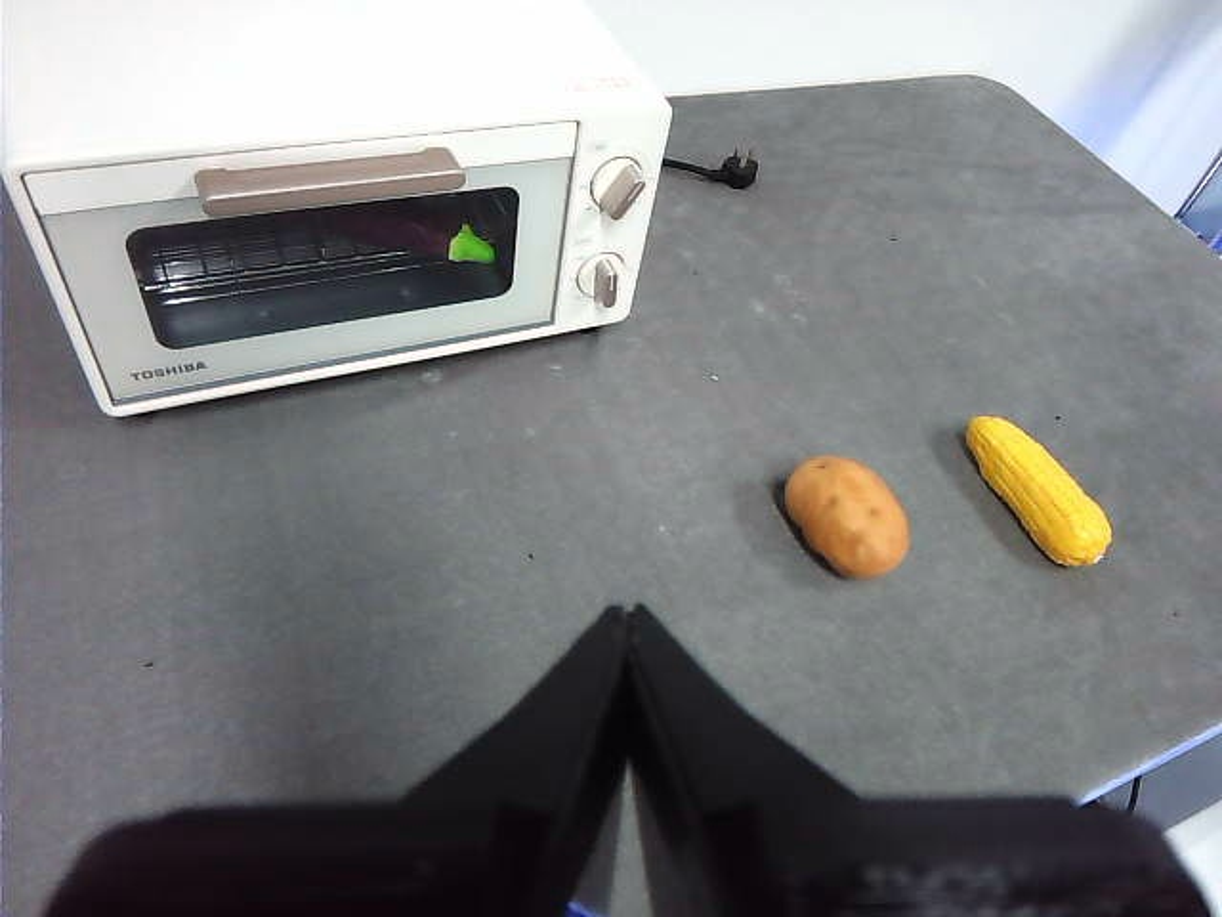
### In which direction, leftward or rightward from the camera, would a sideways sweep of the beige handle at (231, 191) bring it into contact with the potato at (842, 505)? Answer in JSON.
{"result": "rightward"}

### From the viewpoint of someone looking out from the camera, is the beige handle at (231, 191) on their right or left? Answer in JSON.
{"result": "left"}

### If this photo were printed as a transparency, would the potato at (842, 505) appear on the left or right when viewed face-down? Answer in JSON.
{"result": "left"}

